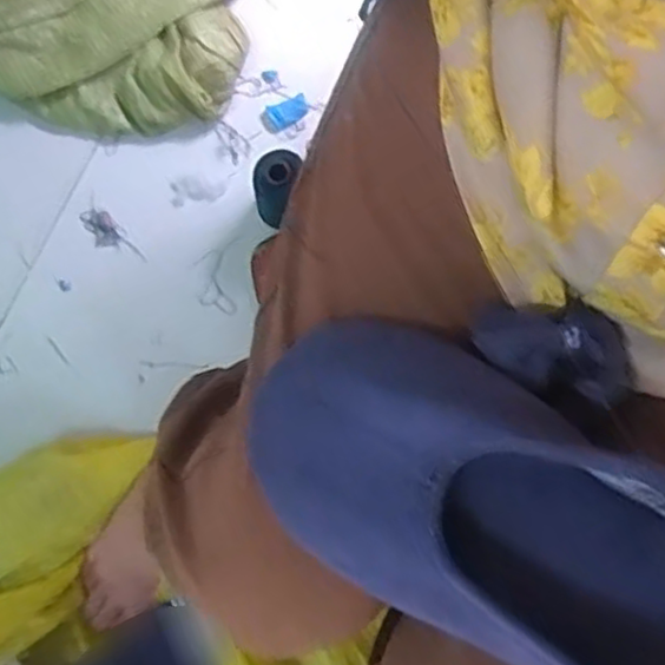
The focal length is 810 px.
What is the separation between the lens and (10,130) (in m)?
0.860

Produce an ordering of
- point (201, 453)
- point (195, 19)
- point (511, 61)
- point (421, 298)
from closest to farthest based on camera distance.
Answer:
point (511, 61), point (421, 298), point (201, 453), point (195, 19)

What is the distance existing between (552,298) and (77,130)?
64.8 cm

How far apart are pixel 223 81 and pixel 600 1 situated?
0.650 meters

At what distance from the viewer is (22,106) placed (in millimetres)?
849

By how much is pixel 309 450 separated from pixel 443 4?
196 mm

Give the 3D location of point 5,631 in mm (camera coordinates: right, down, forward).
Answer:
(-269, 241, 727)

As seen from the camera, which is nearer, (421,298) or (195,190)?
(421,298)

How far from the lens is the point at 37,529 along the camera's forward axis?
2.492ft

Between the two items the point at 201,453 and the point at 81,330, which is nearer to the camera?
the point at 201,453

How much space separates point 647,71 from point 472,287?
0.429ft

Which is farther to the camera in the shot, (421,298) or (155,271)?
(155,271)

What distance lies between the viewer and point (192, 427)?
18.71 inches

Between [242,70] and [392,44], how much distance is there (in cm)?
51.6

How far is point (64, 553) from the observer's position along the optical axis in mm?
797

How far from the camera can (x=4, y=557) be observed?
2.487ft

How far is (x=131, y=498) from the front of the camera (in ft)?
2.590

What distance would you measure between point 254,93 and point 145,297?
9.73 inches

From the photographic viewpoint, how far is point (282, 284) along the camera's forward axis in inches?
15.38

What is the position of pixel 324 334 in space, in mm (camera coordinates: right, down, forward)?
(-3, -1, 349)

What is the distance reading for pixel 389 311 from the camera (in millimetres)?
357

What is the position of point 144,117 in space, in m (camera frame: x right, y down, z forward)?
(-0.197, -0.230, 0.843)

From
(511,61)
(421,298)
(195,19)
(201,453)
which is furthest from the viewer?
(195,19)
